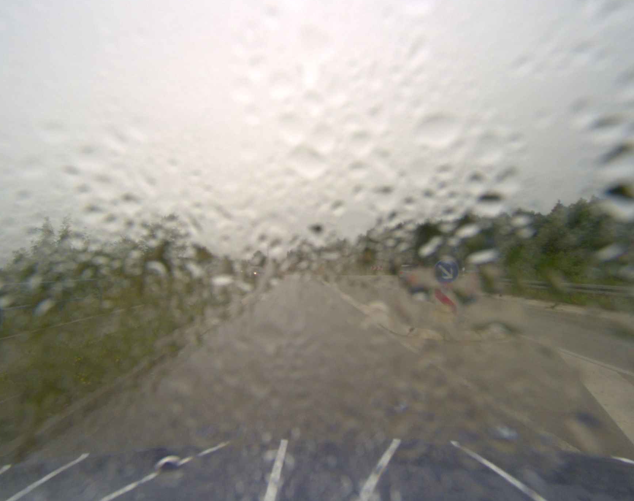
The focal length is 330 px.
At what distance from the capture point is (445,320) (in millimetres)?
8008

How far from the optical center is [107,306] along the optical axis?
1220cm

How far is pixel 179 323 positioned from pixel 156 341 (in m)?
1.51

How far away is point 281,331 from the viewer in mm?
9090

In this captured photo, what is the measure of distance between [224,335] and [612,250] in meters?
72.4

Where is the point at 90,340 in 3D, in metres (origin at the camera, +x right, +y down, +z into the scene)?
(-5.16, 2.02, 6.93)

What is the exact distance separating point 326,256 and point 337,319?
39574 mm

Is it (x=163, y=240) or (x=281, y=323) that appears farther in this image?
(x=163, y=240)

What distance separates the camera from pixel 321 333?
859 cm

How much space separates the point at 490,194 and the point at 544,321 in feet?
19.0

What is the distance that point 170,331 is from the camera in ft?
25.3

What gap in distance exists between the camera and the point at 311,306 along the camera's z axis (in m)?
14.9

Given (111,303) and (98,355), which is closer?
(98,355)

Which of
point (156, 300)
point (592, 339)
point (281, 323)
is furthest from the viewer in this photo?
point (156, 300)

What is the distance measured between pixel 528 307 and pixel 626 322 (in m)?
4.76

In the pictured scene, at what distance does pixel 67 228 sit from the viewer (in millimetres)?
12701

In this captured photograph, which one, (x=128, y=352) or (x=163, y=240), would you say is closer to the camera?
(x=128, y=352)

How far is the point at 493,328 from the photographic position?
7.37 m

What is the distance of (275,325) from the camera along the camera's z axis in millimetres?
9768

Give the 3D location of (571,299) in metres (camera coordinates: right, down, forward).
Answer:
(9.68, 1.96, 13.77)

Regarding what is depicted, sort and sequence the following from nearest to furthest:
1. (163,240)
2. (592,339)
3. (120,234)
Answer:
1. (592,339)
2. (163,240)
3. (120,234)

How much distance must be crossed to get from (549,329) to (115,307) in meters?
13.9

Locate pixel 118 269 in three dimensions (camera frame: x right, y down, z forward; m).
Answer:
(-13.61, 1.31, 21.30)
